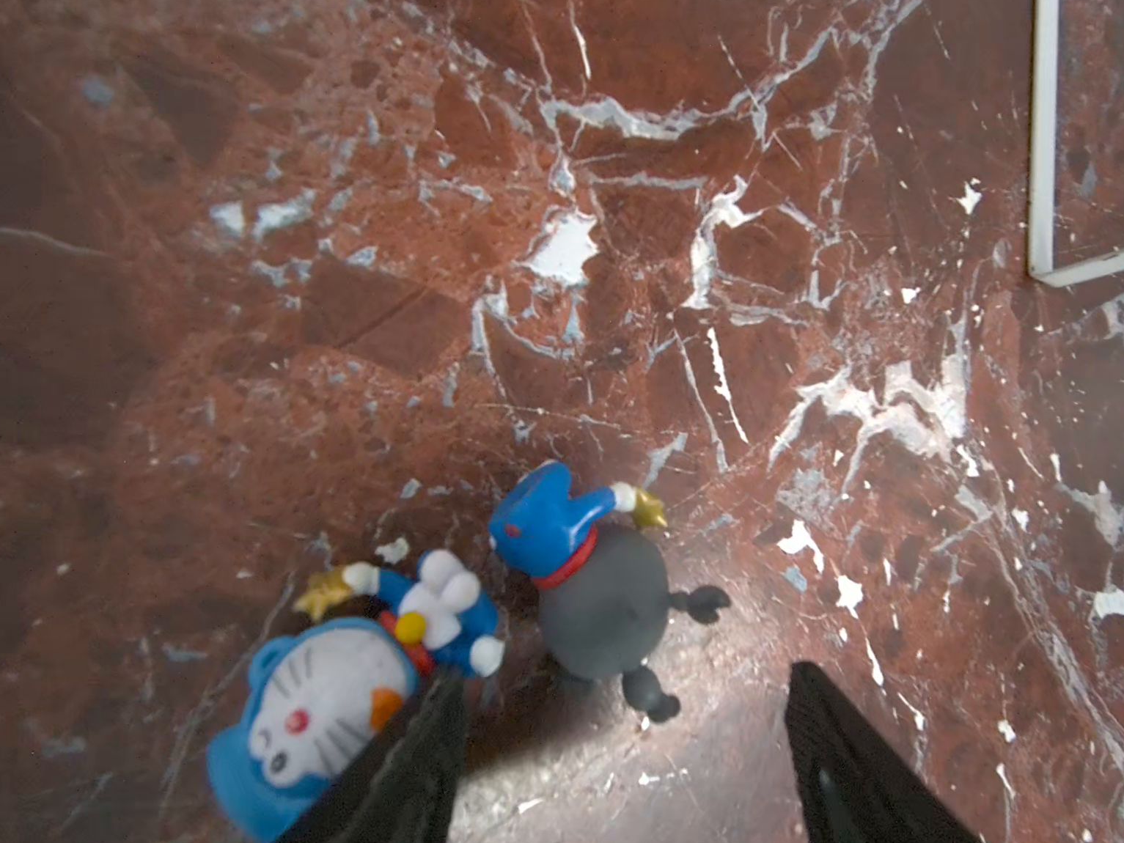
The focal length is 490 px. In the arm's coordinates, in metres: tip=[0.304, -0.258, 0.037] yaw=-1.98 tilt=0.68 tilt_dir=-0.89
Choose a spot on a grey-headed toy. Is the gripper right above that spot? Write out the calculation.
Grey-headed toy: pixel (597, 613)
Going straight down, the gripper lands at: (615, 689)
Gap right in the picture: about -0.005 m
Gap up in the picture: about 0.015 m
Picture right, in the arm's axes = (cos(yaw), sin(yaw)) = (cos(-1.98), sin(-1.98)) = (-0.398, -0.917)
Picture up, in the arm's axes = (-sin(yaw), cos(yaw)) = (0.917, -0.398)
Move = gap right * picture right + gap up * picture up = -0.005 * (-0.398, -0.917) + 0.015 * (0.917, -0.398) = (0.016, -0.001) m
New position = tip + move = (0.304, -0.258) + (0.016, -0.001) = (0.320, -0.259) m
Length of the move = sqrt(0.016^2 + (-0.001)^2) = 0.016 m
Lined up (within 0.02 m)? 0.016 < 0.02, so yes
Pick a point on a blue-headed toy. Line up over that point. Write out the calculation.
Blue-headed toy: pixel (327, 704)
Going straight down, the gripper lands at: (615, 689)
Gap right in the picture: about -0.050 m
Gap up in the picture: about 0.005 m (measured in the arm's xy plane; from this camera angle, the point appears below the landing spot)
Picture right, in the arm's axes = (cos(yaw), sin(yaw)) = (cos(-1.98), sin(-1.98)) = (-0.398, -0.917)
Picture up, in the arm's axes = (-sin(yaw), cos(yaw)) = (0.917, -0.398)
Move = gap right * picture right + gap up * picture up = -0.050 * (-0.398, -0.917) + 0.005 * (0.917, -0.398) = (0.024, 0.044) m
New position = tip + move = (0.304, -0.258) + (0.024, 0.044) = (0.328, -0.214) m
Length of the move = sqrt(0.024^2 + 0.044^2) = 0.050 m
Lined up before moving (within 0.02 m)? 0.050 >= 0.02, so no
